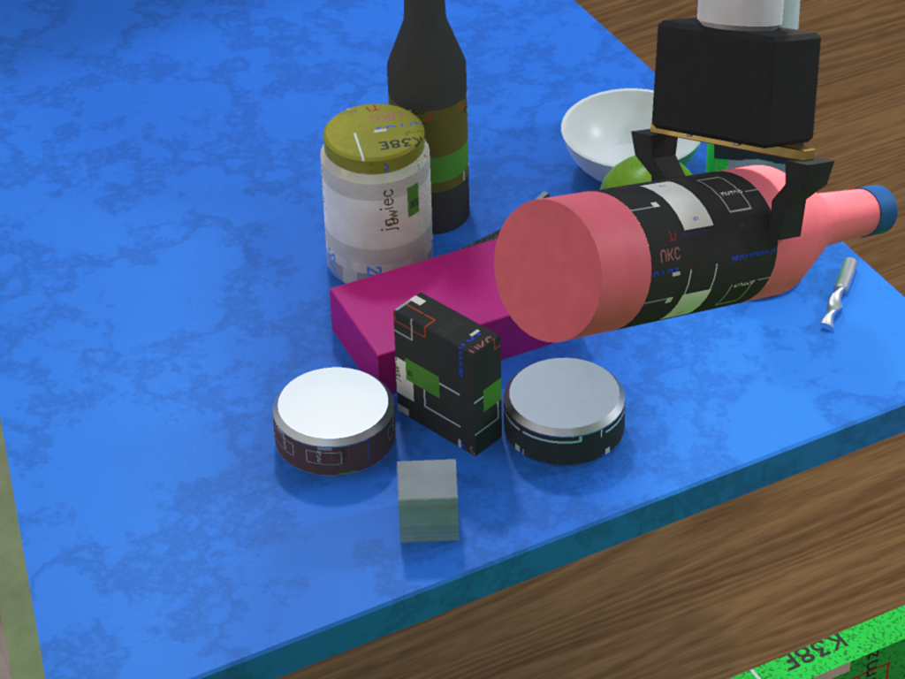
Please tell me the depth of the block at (428, 500) as seen from the camera. (Unit: feet)
Looks like 5.7 ft.
what depth is point (351, 277) at
(Unit: feet)
Around 6.4 ft.
How far are the can at (564, 412) and point (645, 56) from each other in feet?
Close to 6.4 ft.
